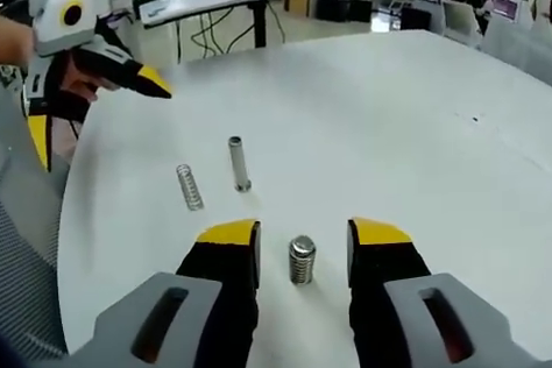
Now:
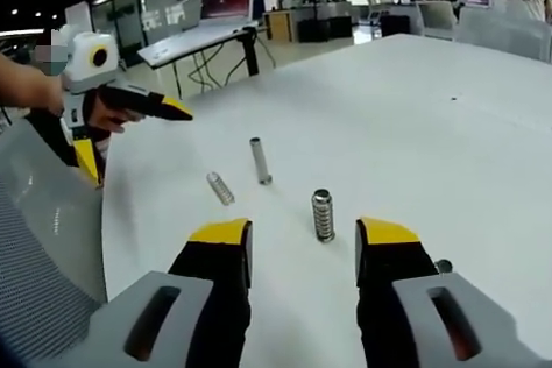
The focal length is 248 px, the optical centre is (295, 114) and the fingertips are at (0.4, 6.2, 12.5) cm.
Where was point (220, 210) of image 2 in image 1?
[184, 215]
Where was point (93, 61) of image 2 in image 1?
[64, 19]
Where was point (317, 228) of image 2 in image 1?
[293, 275]
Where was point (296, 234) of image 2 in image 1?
[267, 269]
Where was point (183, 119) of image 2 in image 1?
[160, 96]
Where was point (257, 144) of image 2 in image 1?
[238, 146]
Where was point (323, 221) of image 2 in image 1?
[300, 272]
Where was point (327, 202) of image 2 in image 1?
[309, 254]
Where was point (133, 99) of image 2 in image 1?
[108, 66]
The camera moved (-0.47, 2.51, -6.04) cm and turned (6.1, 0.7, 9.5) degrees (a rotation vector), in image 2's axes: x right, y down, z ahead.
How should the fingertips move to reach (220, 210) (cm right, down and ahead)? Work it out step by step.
Match in image 1: (184, 215)
Lens distortion: too large to triangulate
Estimated depth ≈ 24.7 cm
Right of the camera ≈ -8.2 cm
Down from the camera ≈ 10.5 cm
From the fingertips = (right, down, depth) − fingertips = (-8.2, 10.5, 24.7) − (0.4, 6.2, 12.5) = (-8.6, 4.3, 12.2) cm
Between the fingers? no
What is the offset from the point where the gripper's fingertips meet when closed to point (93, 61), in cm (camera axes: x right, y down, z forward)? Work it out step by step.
Match in image 1: (64, 19)
Lens distortion: too large to triangulate
Estimated depth ≈ 18.6 cm
Right of the camera ≈ -20.6 cm
Down from the camera ≈ -5.4 cm
From the fingertips = (right, down, depth) − fingertips = (-20.6, -5.4, 18.6) − (0.4, 6.2, 12.5) = (-21.0, -11.6, 6.1) cm
Between the fingers? no
